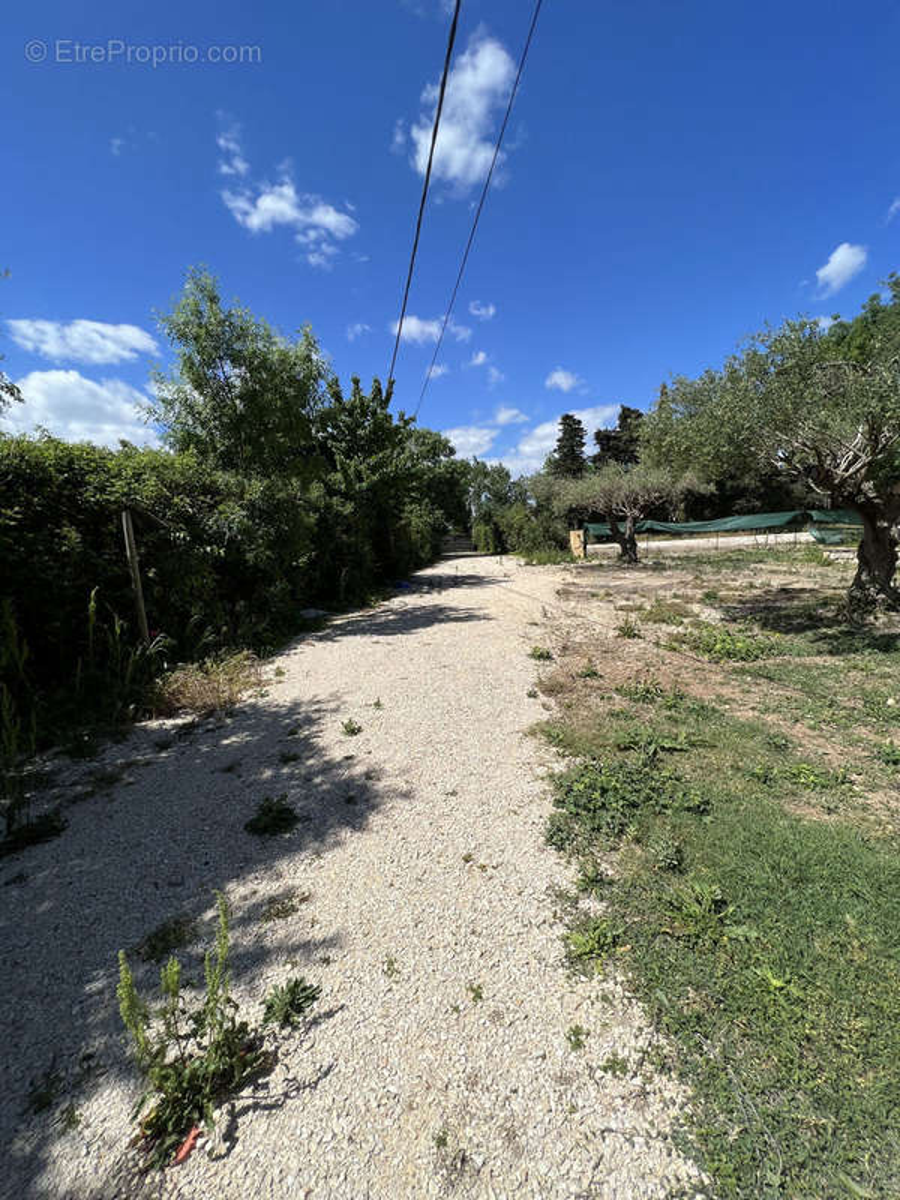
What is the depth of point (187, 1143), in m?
1.43
